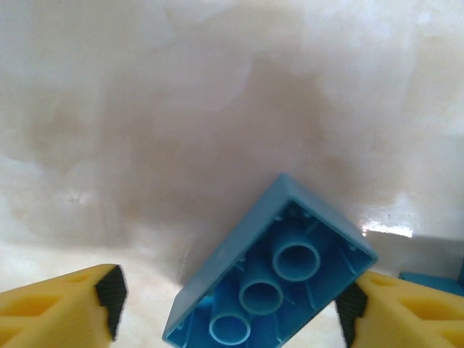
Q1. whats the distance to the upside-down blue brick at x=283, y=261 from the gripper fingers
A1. approx. 22 mm

